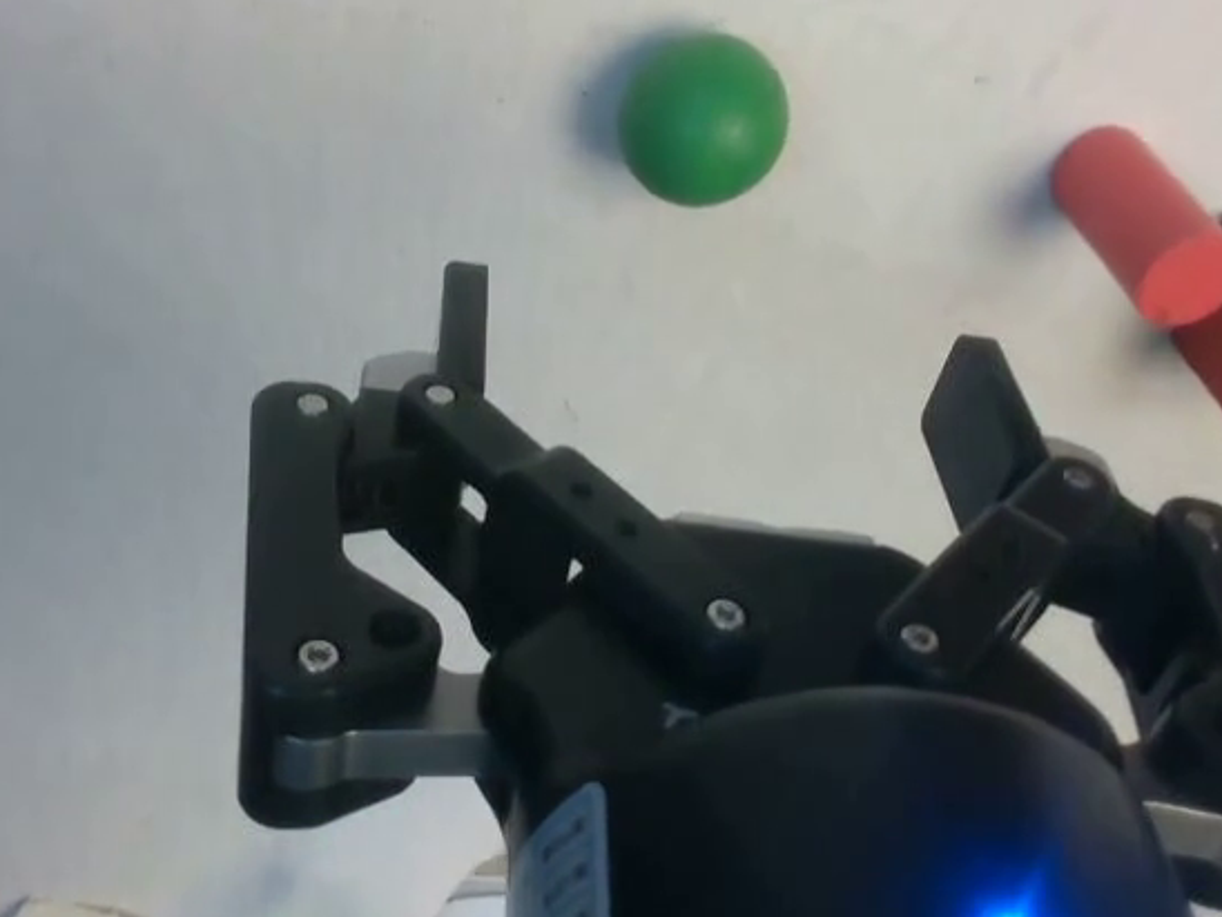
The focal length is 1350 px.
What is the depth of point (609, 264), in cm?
40.9
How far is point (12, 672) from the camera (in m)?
0.501
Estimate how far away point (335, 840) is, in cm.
59.1
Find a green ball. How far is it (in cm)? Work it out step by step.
Location: (703, 123)
Edge pixels: (641, 182), (764, 59)
Size in pixels = sqrt((764 - 641)**2 + (182 - 59)**2) = 174 px
Actual size ~ 4.3 cm
Distance = focal length * actual size / size in pixels = 1350 * 4.3 / 174 = 33.4 cm
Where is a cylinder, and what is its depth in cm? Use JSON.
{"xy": [1174, 257], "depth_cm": 35.6}
